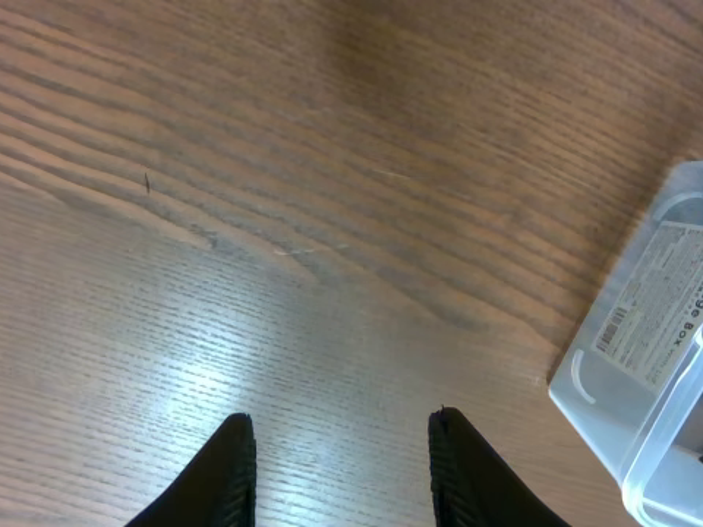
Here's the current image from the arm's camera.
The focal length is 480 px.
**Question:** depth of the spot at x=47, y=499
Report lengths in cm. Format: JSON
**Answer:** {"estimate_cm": 28.2}

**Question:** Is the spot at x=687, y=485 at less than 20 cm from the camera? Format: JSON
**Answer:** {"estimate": false}

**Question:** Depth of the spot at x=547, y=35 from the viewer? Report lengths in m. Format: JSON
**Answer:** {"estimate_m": 0.254}

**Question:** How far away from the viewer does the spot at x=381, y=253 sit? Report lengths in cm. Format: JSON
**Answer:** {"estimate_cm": 27.0}

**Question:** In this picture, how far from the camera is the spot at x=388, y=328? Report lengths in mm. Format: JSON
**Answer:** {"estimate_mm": 280}

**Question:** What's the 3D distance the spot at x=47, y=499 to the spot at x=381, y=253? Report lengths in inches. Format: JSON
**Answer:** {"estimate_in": 9.6}

